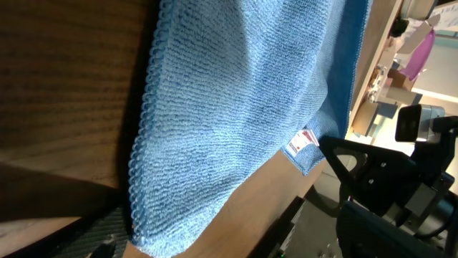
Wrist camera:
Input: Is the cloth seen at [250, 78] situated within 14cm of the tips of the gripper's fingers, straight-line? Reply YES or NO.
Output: YES
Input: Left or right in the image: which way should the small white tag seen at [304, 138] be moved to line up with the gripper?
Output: left
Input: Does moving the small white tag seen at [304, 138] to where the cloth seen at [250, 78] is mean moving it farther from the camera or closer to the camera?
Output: closer
